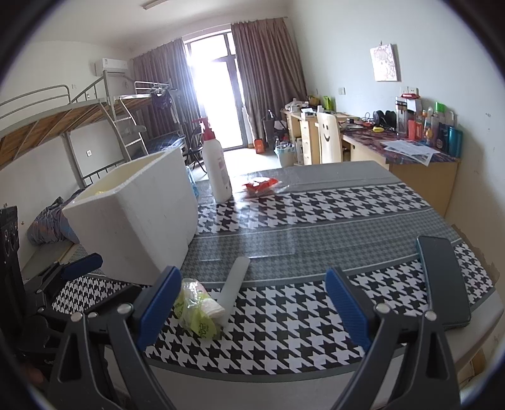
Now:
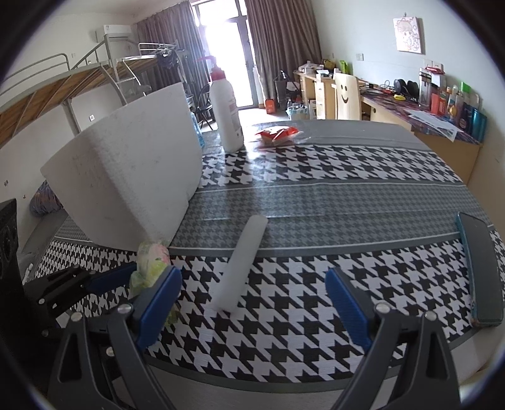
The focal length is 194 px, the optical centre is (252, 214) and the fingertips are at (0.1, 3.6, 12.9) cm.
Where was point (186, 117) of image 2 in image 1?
[184, 177]
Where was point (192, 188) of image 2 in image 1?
[191, 235]
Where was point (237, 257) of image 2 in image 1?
[227, 288]
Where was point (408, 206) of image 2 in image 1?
[369, 239]
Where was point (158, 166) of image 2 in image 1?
[166, 220]
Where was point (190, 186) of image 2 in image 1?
[189, 233]
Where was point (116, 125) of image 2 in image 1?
[136, 190]
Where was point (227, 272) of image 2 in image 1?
[220, 298]
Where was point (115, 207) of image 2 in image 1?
[135, 251]
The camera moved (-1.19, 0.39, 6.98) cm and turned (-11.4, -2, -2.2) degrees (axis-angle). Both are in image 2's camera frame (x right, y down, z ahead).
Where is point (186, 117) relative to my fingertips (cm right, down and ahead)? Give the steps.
Same point in image 1: (184, 177)
Lens distortion: too large to triangulate
Depth ≈ 23.6 cm
Right of the camera ≈ -9.3 cm
Down from the camera ≈ -13.6 cm
From the fingertips = (right, down, depth) - fingertips = (-9.3, -13.6, 23.6) - (0.1, 3.6, 12.9) = (-9.4, -17.2, 10.7) cm
Would the fingertips close on that exact spot? no
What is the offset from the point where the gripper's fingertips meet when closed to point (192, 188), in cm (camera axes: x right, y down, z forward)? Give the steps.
Same point in image 1: (191, 235)
Lens distortion: small
Without the rotation = (191, 235) rotated by (11.4, 2, 2.2) degrees = (198, 194)
Parallax in x = 198 - 192 = 6 px, too small to triangulate
Depth ≈ 27.1 cm
Right of the camera ≈ -8.8 cm
Down from the camera ≈ -3.9 cm
From the fingertips = (right, down, depth) - fingertips = (-8.8, -3.9, 27.1) - (0.1, 3.6, 12.9) = (-8.9, -7.5, 14.2) cm
Would the fingertips close on that exact spot? no
